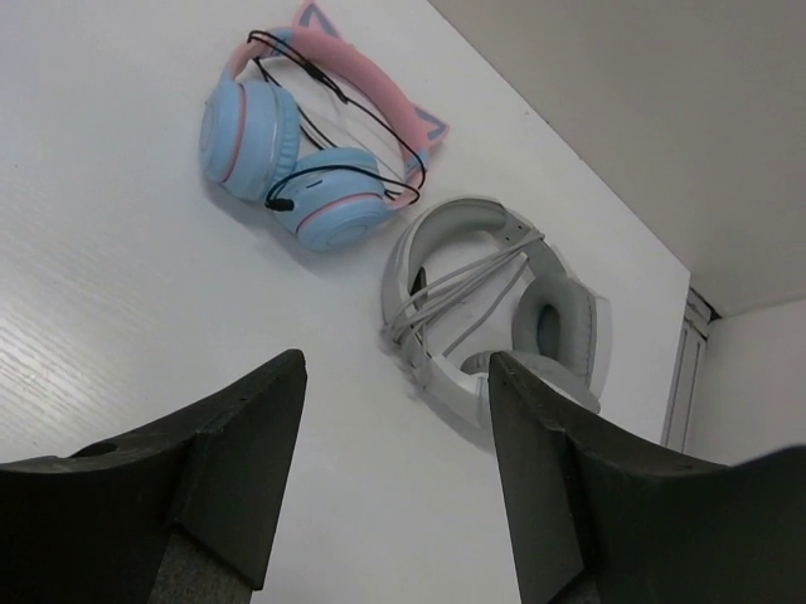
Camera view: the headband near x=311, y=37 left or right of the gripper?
left
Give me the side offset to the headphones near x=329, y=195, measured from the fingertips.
0.052 metres to the left
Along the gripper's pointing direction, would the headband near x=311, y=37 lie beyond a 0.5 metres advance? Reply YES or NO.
NO
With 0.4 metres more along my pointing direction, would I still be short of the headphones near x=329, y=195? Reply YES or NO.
NO
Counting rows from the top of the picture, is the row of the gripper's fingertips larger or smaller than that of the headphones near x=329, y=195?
larger
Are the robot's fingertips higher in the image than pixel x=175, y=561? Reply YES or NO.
YES
